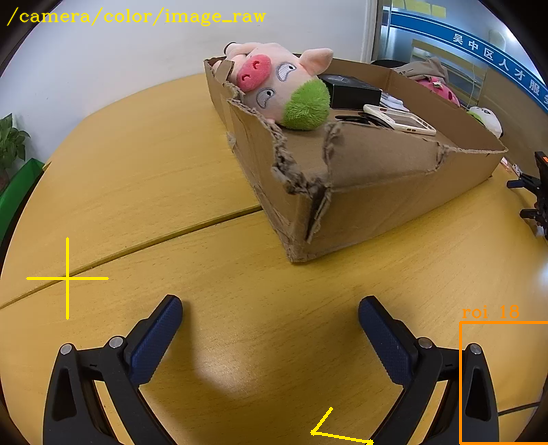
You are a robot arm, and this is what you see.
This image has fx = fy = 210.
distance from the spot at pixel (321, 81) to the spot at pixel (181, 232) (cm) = 21
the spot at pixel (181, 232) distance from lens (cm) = 14
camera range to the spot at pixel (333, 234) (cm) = 11
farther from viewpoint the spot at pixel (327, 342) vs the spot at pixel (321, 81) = spot at pixel (321, 81)
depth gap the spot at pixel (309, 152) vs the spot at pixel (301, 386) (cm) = 10
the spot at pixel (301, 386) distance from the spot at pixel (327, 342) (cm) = 3
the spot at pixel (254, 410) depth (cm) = 8
